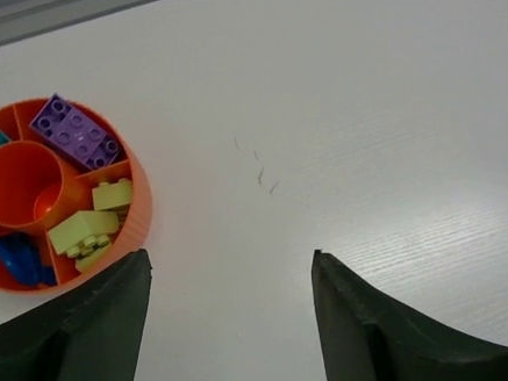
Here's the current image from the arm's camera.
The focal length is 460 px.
Could you estimate how far the purple brick at pixel (x=65, y=127) is from the camera? Use cm. A rough figure will do.
34 cm
how far do the fingers have to go forward to get to the orange bowl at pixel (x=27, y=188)
Use cm. A rough figure will do.
17 cm
The gripper must shift which way to line up with the purple brick at pixel (x=65, y=127), left or right?
Left
How far should the hand move laterally to line up with the orange bowl? Use cm. A rough figure will do.
17 cm left
